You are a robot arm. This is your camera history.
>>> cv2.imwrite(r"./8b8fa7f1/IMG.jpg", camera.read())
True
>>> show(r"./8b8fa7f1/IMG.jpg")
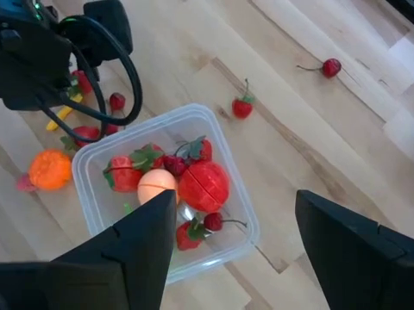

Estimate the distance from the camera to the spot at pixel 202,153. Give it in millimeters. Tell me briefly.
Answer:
Around 331 mm.
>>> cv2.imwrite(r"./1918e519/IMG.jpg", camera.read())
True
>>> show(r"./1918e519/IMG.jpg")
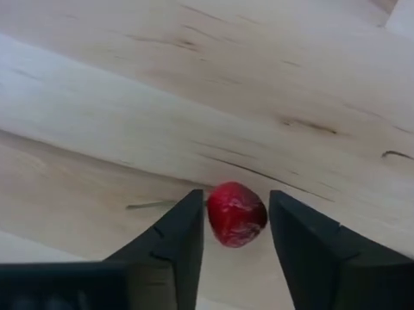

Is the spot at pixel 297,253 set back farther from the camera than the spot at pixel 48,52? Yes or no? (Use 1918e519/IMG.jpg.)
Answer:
No
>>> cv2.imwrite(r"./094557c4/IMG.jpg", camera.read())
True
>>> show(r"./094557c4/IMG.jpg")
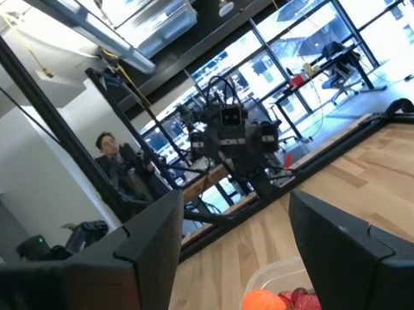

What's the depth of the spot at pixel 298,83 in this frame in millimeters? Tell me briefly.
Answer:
Its depth is about 3947 mm.
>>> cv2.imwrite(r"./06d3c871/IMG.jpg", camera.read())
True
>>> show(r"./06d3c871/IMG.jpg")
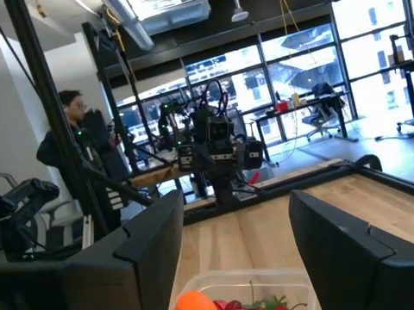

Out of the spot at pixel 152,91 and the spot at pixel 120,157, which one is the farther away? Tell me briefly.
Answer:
The farther one is the spot at pixel 152,91.
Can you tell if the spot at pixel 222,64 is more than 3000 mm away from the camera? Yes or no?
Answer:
Yes
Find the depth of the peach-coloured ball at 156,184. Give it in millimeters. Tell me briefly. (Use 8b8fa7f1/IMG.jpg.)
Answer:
Approximately 315 mm.
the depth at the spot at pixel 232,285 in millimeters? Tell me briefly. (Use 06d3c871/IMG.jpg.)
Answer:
Maybe 365 mm.
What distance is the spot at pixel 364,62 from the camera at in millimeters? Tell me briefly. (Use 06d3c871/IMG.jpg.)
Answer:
Depth: 4182 mm.
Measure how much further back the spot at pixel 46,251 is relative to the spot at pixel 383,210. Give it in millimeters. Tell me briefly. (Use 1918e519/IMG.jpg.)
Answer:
28 mm, approximately.
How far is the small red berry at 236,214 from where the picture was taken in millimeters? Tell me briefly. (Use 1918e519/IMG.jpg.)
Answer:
It's 102 mm away.
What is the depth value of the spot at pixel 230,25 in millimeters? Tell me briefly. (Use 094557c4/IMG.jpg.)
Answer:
The spot at pixel 230,25 sits about 3987 mm away.
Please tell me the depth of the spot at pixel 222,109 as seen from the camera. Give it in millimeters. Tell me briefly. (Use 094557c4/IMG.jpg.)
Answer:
About 607 mm.
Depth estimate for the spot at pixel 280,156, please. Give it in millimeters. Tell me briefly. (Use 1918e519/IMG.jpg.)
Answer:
111 mm.
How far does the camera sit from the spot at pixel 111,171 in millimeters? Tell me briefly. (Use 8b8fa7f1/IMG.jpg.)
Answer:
It's about 335 mm away.
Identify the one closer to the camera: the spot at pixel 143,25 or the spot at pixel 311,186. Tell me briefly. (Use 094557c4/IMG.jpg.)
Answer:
Pretty sure it's the spot at pixel 311,186.
